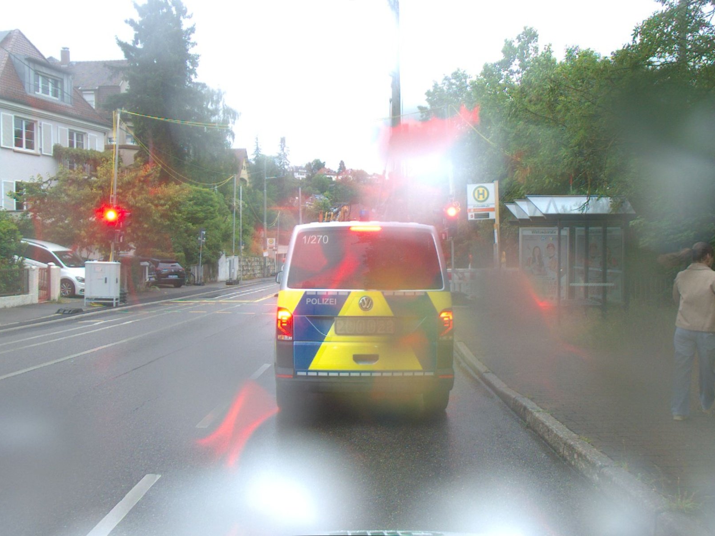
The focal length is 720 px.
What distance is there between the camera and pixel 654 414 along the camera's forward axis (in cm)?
684

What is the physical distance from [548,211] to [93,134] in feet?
104

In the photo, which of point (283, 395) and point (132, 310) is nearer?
point (283, 395)

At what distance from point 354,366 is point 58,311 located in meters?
16.0

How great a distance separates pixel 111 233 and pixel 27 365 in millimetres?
13131

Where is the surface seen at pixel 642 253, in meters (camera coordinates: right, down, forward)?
(8.85, -0.44, 22.50)

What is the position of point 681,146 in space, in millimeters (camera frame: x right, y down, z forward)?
(5987, -2139, 13395)

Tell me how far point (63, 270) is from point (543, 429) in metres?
23.2

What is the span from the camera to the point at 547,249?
19.1m

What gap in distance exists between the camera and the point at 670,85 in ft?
43.3

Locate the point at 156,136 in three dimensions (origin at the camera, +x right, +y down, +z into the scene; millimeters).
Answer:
(-14433, -8976, 51590)

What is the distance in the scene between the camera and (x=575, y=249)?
19.1 metres

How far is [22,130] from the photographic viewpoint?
1489 inches

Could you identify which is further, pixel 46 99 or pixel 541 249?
pixel 46 99

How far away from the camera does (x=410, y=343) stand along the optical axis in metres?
7.01

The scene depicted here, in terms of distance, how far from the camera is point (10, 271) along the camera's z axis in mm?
20582

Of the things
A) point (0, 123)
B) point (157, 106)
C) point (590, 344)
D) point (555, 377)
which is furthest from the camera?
point (157, 106)

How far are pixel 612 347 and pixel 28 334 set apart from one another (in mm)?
11413

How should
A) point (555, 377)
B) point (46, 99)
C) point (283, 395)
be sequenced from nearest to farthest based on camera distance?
1. point (283, 395)
2. point (555, 377)
3. point (46, 99)

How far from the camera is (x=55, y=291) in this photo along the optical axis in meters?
23.2

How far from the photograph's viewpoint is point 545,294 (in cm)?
1916

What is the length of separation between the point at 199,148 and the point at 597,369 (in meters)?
44.2

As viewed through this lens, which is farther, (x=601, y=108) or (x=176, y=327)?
(x=176, y=327)
